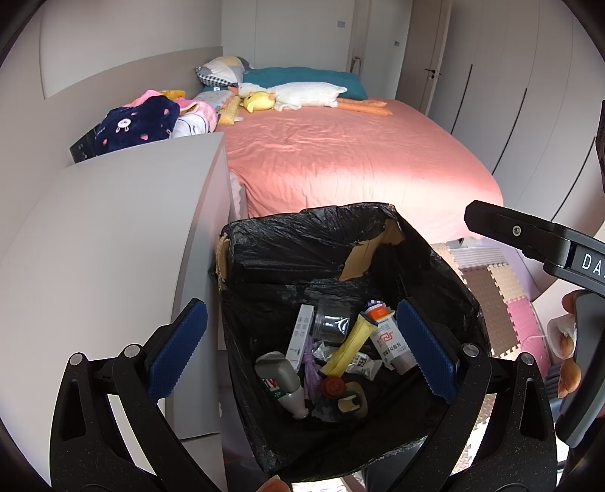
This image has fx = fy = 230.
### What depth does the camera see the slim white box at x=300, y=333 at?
I'd say 41.4 centimeters.

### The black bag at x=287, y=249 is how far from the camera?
The black bag at x=287, y=249 sits about 41.4 centimeters away.

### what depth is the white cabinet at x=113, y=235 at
About 22.0 centimeters from the camera.

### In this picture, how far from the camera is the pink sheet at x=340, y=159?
Estimated at 94.3 centimeters.

